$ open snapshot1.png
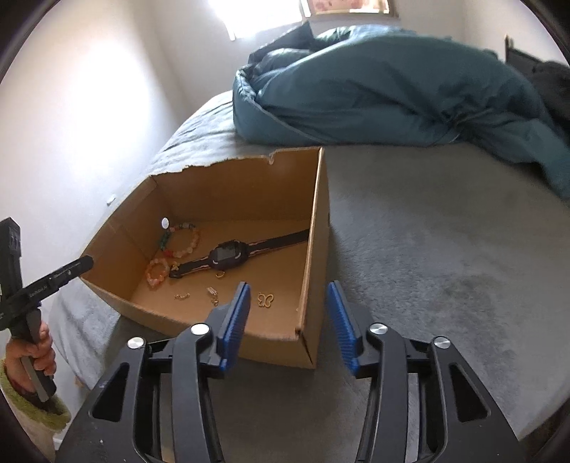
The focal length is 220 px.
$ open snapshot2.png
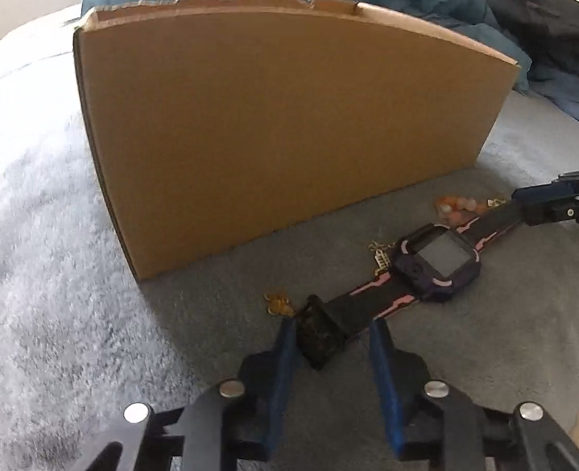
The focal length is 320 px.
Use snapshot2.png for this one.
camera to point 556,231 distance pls 21 cm
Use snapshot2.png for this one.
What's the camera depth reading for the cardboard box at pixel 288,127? 12 cm
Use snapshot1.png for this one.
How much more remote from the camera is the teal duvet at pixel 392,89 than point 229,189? 5 cm
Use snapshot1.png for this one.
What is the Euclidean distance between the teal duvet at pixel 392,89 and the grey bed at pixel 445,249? 35 cm
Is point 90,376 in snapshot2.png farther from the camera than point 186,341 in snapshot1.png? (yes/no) Yes
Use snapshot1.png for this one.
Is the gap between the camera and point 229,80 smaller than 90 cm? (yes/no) No
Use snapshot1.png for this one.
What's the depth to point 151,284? 29 cm
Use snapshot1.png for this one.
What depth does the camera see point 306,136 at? 49 cm
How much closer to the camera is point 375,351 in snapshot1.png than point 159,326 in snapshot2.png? 5 cm
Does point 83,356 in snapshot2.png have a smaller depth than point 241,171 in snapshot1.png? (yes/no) Yes
